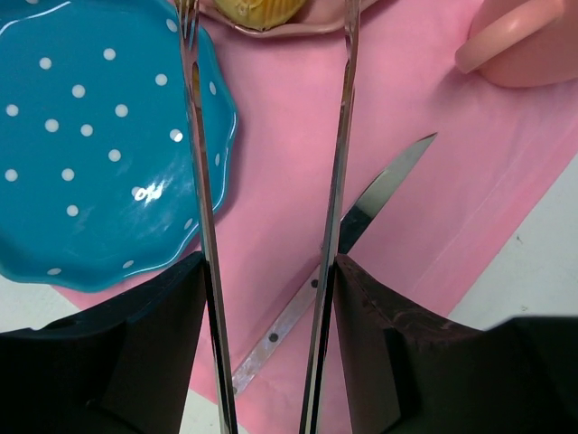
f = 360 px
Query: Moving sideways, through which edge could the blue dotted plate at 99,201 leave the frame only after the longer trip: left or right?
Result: Right
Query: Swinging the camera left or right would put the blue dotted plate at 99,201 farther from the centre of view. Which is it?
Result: Right
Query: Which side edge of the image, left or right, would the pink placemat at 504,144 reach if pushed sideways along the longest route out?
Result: Left
